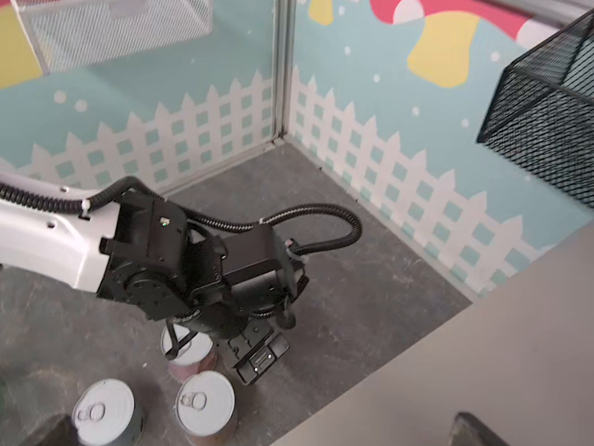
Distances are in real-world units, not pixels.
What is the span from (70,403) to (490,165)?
0.701 metres

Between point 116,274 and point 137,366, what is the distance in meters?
0.341

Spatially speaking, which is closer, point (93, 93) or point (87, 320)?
point (87, 320)

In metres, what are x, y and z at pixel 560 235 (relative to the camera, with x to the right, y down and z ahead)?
(0.364, 0.016, 0.568)

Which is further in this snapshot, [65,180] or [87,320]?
[65,180]

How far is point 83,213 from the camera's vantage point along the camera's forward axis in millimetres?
273

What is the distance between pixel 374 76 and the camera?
712 millimetres

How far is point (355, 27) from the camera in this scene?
0.704m

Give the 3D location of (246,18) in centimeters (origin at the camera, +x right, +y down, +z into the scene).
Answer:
(-10.9, -39.2, 77.3)

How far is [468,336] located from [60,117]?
0.705 meters

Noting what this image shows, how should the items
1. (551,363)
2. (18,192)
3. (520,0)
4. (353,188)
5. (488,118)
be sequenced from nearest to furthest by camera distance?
(551,363) < (18,192) < (488,118) < (520,0) < (353,188)

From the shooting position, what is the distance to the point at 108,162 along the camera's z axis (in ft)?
2.456

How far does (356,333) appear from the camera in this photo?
0.624m

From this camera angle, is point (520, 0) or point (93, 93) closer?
point (520, 0)

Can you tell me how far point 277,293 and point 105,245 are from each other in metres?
0.151

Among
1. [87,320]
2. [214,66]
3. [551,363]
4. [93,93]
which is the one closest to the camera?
[551,363]

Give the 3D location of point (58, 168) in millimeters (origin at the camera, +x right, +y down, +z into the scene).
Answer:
(-462, -98, 690)

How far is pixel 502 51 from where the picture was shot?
1.752ft

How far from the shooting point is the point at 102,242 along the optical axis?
270mm

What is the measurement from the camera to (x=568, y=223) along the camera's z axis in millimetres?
554

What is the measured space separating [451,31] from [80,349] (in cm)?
71.3

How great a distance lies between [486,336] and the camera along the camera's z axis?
239 mm

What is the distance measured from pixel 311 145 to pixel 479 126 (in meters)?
0.424
